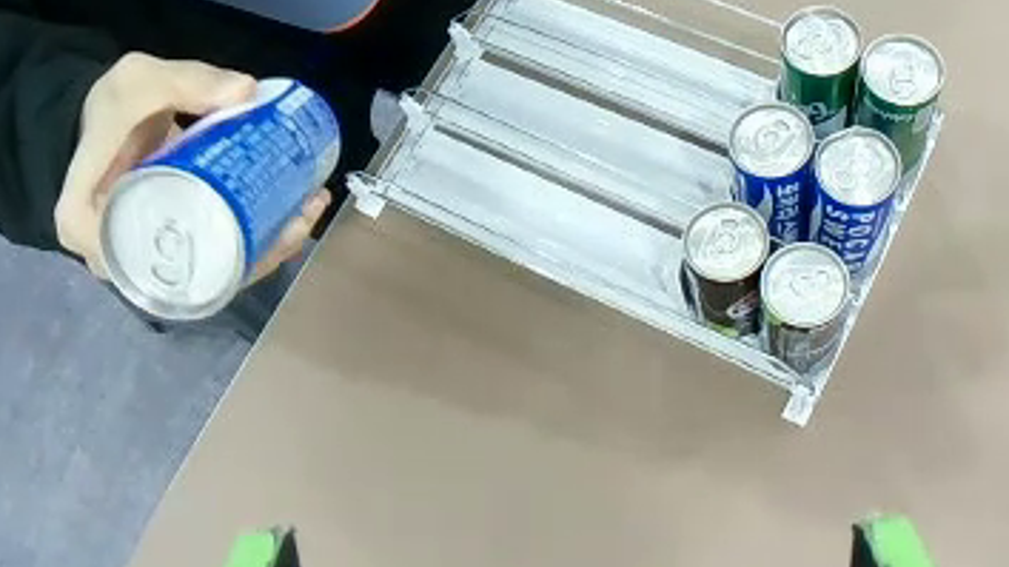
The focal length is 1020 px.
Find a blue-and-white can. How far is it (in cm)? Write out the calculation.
Pixel: (768, 138)
Edge pixels: (736, 173), (810, 173)
Apparent size = 810 - 736 = 74 px
Real size ≈ 4.4 cm
Depth = focal length × real size / apparent size = 1020 × 4.4 / 74 = 60.6 cm
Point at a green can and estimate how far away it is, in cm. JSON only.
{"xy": [902, 66], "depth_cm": 60.5}
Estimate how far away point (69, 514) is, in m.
1.67
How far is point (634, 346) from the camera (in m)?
0.71
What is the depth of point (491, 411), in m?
0.71
